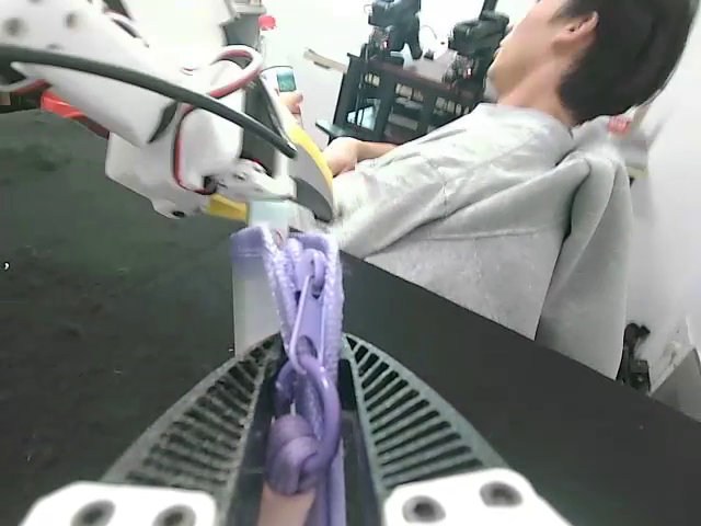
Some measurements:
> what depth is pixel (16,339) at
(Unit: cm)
36.0 cm
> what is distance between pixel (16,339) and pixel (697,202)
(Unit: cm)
137.5 cm
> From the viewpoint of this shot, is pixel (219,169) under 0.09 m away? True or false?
false
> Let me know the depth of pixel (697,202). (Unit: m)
1.190 m
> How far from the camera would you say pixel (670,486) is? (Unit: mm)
370 mm
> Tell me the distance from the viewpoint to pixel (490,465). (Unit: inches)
3.3 in
